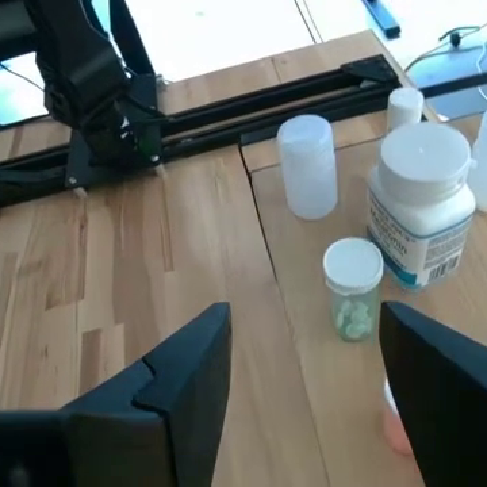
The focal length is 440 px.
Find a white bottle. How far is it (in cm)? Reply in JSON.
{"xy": [420, 195], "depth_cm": 19.6}
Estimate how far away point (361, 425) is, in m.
0.211
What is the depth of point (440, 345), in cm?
8.0
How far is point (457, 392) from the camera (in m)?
0.071
